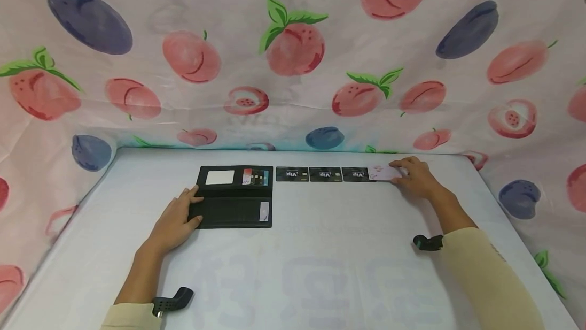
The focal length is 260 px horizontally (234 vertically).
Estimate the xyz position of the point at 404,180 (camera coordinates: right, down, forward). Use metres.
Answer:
(0.268, 0.041, 0.610)

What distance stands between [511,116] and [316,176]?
462 millimetres

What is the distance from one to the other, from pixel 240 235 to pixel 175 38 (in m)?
0.423

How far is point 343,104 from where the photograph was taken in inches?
21.61

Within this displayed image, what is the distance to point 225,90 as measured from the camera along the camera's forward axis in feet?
1.682

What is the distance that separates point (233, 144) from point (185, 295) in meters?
0.406

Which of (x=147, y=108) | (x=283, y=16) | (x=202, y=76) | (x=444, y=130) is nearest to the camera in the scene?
(x=283, y=16)

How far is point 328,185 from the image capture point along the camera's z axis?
25.57 inches

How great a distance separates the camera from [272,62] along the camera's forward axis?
0.476 metres

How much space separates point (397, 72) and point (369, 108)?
106 mm

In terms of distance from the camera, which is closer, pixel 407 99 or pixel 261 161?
pixel 407 99

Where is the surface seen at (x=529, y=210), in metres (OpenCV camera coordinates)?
(0.508, 0.108, 0.540)

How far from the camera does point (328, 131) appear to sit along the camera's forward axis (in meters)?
0.646

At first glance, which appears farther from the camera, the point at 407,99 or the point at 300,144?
the point at 300,144

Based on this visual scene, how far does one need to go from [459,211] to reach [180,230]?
0.543 meters

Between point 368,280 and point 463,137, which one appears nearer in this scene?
point 368,280

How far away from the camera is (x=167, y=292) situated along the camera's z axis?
1.511ft

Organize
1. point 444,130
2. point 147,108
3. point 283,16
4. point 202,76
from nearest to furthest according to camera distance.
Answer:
point 283,16, point 202,76, point 147,108, point 444,130

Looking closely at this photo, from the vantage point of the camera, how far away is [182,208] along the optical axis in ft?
1.763

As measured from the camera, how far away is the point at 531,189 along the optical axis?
54.6 centimetres

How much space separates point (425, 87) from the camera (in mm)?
547

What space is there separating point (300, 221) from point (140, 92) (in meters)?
0.439

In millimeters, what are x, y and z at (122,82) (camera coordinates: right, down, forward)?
(-319, -172, 488)
